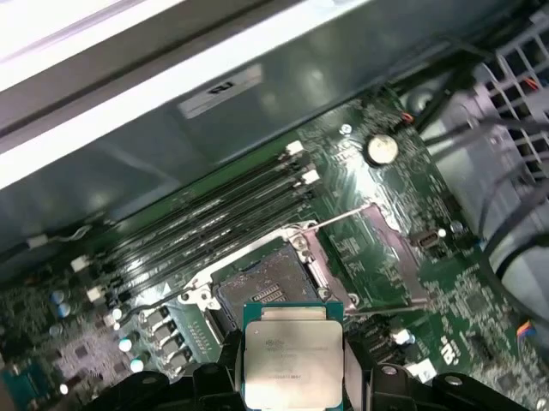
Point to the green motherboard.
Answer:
(377,249)

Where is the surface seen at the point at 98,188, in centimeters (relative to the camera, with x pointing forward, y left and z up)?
(15.0, 7.8, 0.9)

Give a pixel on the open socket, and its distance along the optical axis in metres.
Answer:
(262, 287), 0.223 metres

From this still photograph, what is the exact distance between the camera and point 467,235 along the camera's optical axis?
0.760ft

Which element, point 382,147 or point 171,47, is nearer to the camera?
point 171,47

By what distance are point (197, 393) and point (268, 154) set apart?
0.158 metres

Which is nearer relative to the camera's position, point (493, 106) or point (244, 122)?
point (244, 122)

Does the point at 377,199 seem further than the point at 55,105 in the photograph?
Yes

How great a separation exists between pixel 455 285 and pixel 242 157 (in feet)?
0.558

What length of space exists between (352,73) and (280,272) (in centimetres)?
12.8

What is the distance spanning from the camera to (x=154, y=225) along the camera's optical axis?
8.62 inches

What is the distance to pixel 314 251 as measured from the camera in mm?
218

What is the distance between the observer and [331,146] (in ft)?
0.755

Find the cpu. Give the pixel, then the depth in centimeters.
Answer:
(292,354), 14.7 centimeters

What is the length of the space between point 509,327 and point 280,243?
0.559ft

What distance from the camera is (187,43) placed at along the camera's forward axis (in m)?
0.075

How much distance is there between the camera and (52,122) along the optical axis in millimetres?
73

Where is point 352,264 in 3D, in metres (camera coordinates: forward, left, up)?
(0.229, -0.053, -0.036)

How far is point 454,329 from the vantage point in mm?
231

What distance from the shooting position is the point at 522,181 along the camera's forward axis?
0.251 m
